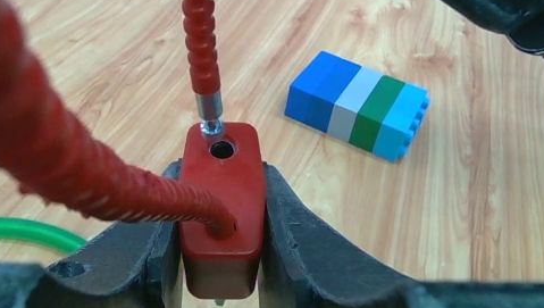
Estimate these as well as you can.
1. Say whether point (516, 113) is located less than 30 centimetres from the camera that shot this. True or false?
False.
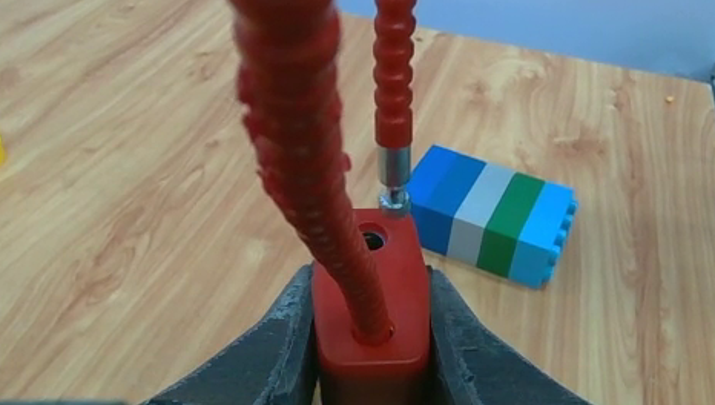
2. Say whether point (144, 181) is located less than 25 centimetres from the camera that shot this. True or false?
False.
